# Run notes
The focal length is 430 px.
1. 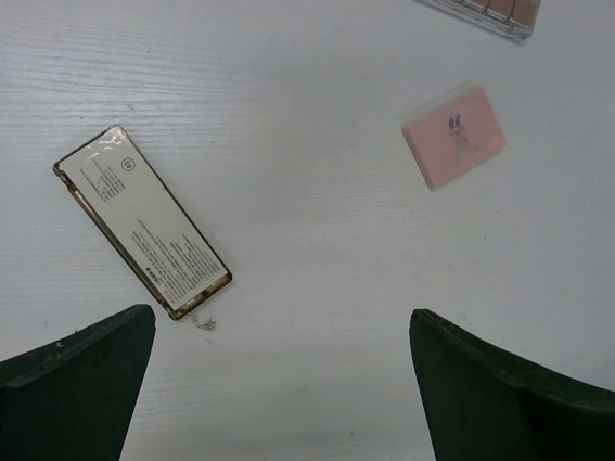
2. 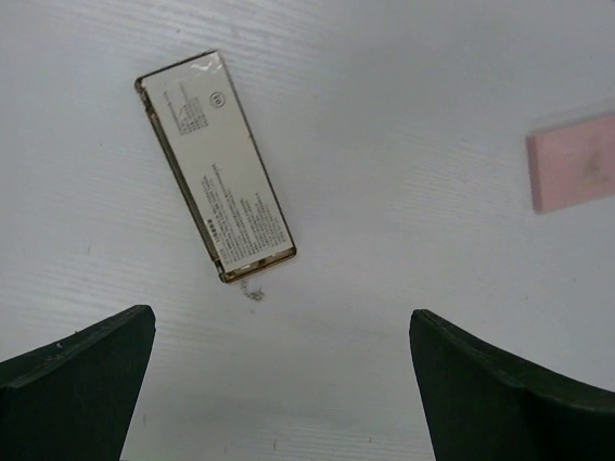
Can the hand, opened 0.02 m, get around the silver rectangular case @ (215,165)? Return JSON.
{"estimate": false}

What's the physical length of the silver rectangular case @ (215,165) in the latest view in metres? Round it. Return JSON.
{"estimate_m": 0.13}

